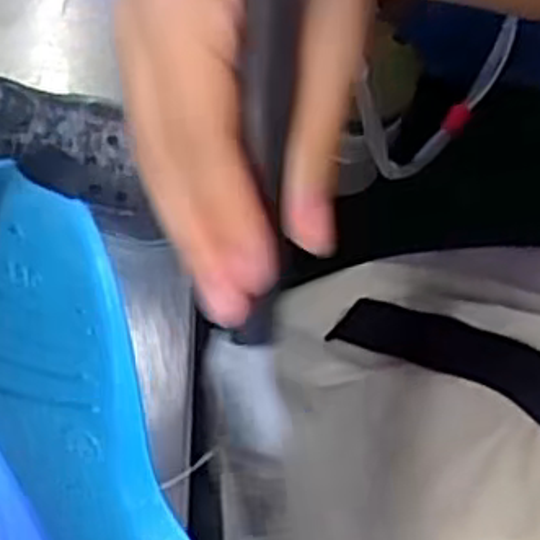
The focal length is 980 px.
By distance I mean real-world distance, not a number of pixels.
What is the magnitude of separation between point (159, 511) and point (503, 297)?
9.66 inches

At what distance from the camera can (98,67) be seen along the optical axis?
604 millimetres

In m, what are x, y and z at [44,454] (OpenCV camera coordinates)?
(-0.068, 0.055, 0.287)

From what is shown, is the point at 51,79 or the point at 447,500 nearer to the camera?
the point at 447,500

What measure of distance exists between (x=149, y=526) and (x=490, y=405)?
190 millimetres

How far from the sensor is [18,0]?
2.018 ft

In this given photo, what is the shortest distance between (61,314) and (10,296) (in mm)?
22

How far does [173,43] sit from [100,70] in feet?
1.247

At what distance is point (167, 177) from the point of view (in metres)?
0.246

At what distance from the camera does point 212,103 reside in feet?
0.785

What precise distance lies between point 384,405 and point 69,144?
0.796ft

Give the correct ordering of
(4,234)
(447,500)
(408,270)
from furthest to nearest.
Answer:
(408,270)
(447,500)
(4,234)

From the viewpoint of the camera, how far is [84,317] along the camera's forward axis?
1.122 feet

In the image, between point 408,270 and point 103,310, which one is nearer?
point 103,310

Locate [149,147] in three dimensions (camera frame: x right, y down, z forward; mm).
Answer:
(-30, -30, 246)

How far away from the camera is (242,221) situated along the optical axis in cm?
24.6

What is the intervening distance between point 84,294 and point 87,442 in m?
0.061

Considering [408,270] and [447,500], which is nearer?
[447,500]

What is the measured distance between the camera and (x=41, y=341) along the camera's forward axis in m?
0.320

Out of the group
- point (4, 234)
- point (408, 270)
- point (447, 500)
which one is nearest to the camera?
point (4, 234)

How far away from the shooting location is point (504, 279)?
1.647 feet

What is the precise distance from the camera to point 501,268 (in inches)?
20.65

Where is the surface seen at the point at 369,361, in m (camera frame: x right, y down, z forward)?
(0.049, 0.046, 0.484)
